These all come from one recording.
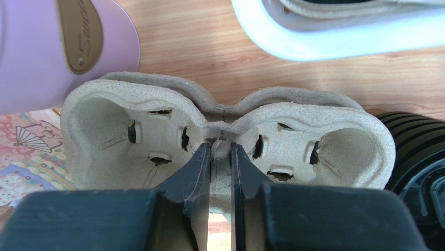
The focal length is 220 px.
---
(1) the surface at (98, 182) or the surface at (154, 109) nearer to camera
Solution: surface at (154, 109)
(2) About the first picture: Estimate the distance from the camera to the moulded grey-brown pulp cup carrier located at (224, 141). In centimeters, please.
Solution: 13.8
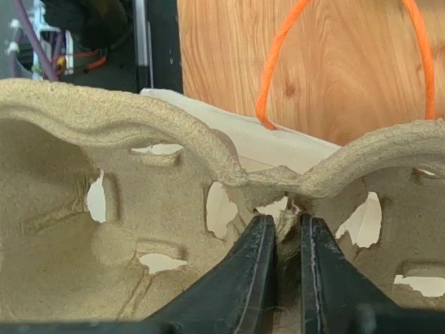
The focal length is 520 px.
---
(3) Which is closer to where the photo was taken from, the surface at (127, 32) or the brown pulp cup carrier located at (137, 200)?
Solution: brown pulp cup carrier located at (137, 200)
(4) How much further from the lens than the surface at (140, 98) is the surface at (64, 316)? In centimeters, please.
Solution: 5.2
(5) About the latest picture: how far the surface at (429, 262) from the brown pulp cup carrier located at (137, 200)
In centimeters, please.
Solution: 10.7
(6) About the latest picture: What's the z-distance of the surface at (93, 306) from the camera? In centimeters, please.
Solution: 19.3
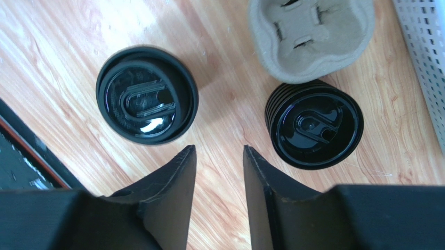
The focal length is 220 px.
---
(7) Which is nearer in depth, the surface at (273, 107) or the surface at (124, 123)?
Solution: surface at (124, 123)
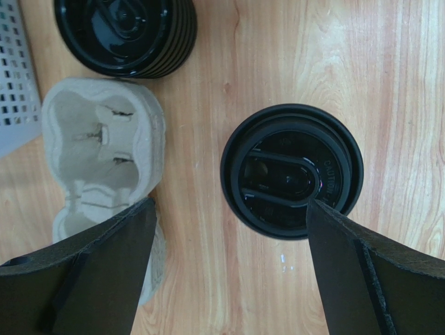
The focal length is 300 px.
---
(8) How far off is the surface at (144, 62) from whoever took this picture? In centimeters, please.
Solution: 21.7
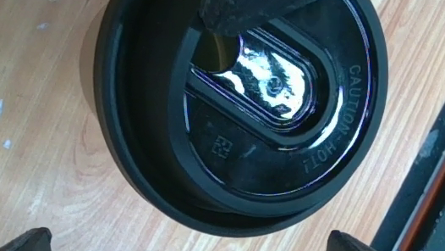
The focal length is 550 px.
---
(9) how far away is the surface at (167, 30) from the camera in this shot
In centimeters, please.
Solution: 13.3
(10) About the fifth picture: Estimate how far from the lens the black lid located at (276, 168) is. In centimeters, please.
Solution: 14.9
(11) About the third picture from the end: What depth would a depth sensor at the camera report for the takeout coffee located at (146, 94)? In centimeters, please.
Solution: 18.2
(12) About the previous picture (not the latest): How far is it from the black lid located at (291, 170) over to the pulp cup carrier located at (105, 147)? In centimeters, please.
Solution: 20.1
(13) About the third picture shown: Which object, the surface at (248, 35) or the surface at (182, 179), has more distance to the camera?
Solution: surface at (248, 35)
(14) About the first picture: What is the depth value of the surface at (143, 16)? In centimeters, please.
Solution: 21.5
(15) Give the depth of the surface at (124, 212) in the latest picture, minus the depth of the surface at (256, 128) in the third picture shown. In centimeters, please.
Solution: -6.1
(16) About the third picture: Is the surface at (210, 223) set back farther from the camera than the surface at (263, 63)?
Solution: Yep
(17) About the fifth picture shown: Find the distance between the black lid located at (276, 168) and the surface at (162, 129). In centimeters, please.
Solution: 3.5
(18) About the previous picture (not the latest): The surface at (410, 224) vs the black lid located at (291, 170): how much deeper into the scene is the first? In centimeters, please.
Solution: 8.7
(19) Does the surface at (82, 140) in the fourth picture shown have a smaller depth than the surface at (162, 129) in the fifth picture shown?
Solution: Nope
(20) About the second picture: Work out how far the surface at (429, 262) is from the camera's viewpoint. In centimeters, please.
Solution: 17.3
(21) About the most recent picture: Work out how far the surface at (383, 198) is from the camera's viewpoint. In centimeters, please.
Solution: 31.3
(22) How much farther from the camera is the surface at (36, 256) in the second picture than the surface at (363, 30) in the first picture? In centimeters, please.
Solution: 8.2
